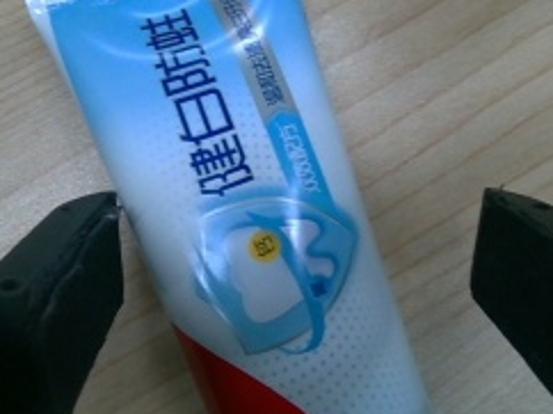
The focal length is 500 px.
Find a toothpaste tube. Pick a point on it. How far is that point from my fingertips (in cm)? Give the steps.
Where the fingertips would meet: pixel (289, 225), depth ≈ 11.4 cm
Toothpaste tube: pixel (170, 24), depth ≈ 10.3 cm
Forward = object depth − fingertip depth = 10.3 − 11.4 = -1.1 cm
Right of the fingertips ≈ -2.6 cm
Down from the fingertips ≈ -4.2 cm
Straight-line distance = √(forward² + right² + down²) = √((-1.1)² + (-2.6)² + (-4.2)²) = 5.1 cm
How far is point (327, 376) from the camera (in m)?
0.087
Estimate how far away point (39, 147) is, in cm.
11.4
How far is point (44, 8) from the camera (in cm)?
10.3
